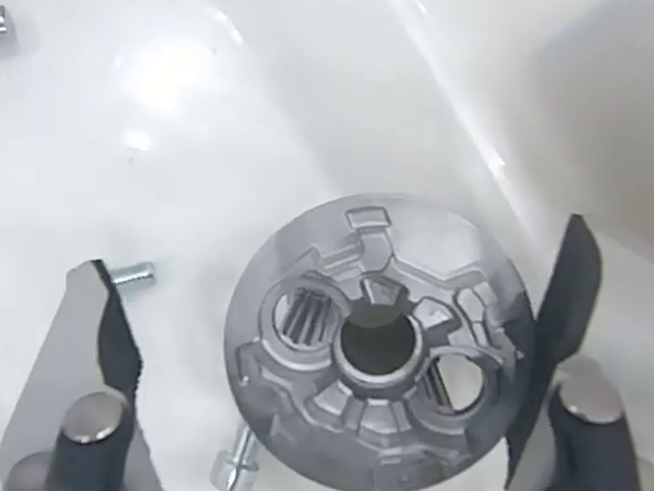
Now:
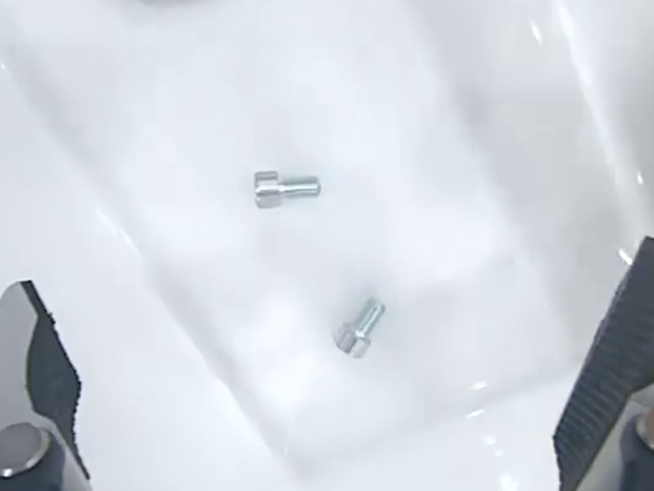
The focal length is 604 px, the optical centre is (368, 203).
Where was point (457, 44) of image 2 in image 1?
[291, 75]
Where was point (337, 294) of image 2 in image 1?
[192, 408]
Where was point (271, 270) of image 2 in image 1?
hidden
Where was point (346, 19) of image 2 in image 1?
[158, 62]
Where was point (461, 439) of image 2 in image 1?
out of view
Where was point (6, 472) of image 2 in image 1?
on the gripper
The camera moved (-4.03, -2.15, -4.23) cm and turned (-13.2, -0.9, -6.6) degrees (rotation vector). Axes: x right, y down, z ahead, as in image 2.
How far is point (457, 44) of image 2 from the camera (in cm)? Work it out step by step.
In image 1: (291, 75)
Lens distortion: small
Without the rotation = (291, 75) rotated by (13.2, 0.9, 6.6) degrees = (320, -89)
Disparity in x = 320 − 457 = -137 px
Pixels from centre = 320 − 368 = -48 px
Depth = (focal length × move right − pixels from centre × move ahead) ÷ disparity = (604 × (-4.03) − (-48) × (-4.23)) ÷ (-137) = (-2434.12 − 203.04) ÷ (-137) = -2637.16 ÷ (-137) = 19.2 cm
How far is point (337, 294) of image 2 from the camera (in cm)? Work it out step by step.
In image 1: (192, 408)
Lens distortion: small
Without the rotation = (192, 408) rotated by (13.2, 0.9, 6.6) degrees = (196, 242)
Disparity in x = 196 − 337 = -141 px
Pixels from centre = 196 − 368 = -172 px
Depth = (focal length × move right − pixels from centre × move ahead) ÷ disparity = (604 × (-4.03) − (-172) × (-4.23)) ÷ (-141) = (-2434.12 − 727.56) ÷ (-141) = -3161.68 ÷ (-141) = 22.4 cm
